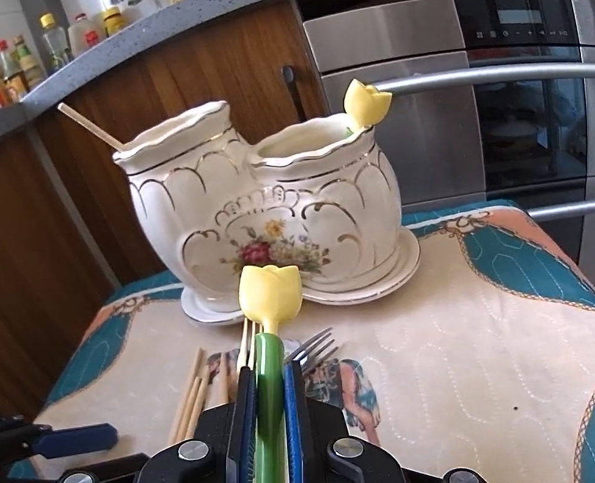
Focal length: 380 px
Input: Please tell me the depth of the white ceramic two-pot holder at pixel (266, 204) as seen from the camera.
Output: Looking through the camera, the white ceramic two-pot holder at pixel (266, 204) is about 220 millimetres away.
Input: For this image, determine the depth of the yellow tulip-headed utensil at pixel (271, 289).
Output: Along the camera's viewing axis, the yellow tulip-headed utensil at pixel (271, 289) is 143 millimetres out.
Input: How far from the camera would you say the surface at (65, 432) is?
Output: The surface at (65, 432) is at a depth of 177 millimetres.
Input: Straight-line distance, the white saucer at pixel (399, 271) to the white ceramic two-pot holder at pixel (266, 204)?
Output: From the white saucer at pixel (399, 271) to the white ceramic two-pot holder at pixel (266, 204) it is 99 millimetres.
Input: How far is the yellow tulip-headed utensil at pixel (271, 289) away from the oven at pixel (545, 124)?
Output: The yellow tulip-headed utensil at pixel (271, 289) and the oven at pixel (545, 124) sit about 520 millimetres from each other.
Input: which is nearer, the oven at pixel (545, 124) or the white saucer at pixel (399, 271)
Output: Looking at the oven at pixel (545, 124) and the white saucer at pixel (399, 271), the camera sits closer to the white saucer.
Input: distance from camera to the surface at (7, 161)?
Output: The camera sees the surface at (7, 161) at a depth of 461 millimetres.
